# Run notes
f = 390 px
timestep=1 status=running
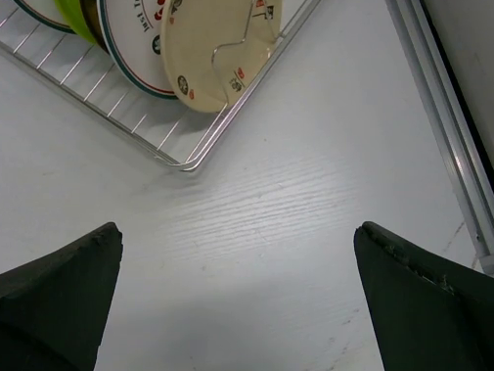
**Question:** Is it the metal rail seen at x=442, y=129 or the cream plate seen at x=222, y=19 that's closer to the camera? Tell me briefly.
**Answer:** Looks like the cream plate.

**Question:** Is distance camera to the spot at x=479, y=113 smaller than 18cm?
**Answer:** No.

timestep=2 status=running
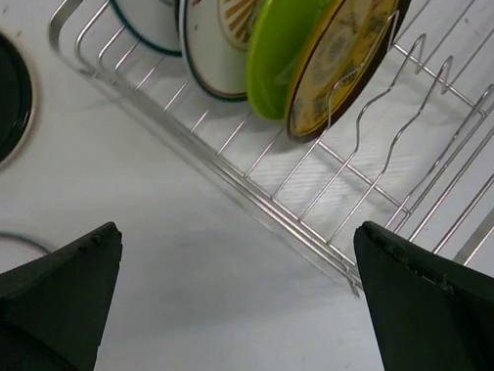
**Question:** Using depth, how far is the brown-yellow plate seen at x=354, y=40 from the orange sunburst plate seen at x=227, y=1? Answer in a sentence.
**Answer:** They're about 10.6cm apart.

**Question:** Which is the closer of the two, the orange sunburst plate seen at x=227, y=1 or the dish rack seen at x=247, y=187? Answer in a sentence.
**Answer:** The orange sunburst plate is in front.

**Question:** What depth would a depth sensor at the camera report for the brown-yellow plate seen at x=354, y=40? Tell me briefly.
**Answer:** About 28.6cm from the camera.

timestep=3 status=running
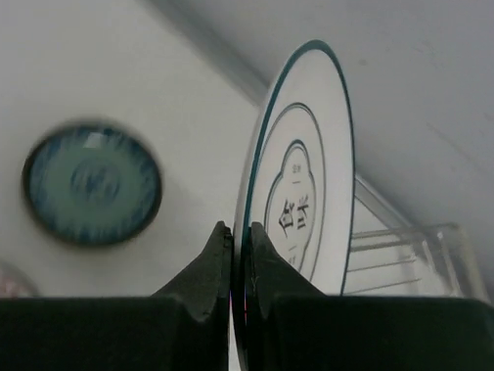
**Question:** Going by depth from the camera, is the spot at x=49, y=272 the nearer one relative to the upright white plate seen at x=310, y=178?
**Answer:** No.

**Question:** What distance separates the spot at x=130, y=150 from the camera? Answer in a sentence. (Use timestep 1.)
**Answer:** I'd estimate 37.4cm.

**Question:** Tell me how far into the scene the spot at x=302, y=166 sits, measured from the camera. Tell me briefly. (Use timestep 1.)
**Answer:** Approximately 38.0cm.

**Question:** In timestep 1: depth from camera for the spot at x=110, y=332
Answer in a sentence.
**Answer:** That's 34.3cm.

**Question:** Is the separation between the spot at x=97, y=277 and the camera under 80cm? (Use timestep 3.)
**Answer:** Yes.

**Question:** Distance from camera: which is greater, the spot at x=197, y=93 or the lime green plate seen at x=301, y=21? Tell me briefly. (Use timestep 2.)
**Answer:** The spot at x=197, y=93.

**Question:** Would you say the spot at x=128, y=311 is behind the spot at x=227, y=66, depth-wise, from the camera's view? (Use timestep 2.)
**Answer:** Yes.

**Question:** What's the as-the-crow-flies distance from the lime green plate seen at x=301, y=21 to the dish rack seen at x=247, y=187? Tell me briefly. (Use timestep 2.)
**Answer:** About 15.0cm apart.

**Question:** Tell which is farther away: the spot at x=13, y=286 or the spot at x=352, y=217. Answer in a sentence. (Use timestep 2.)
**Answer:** The spot at x=352, y=217, it's more distant.

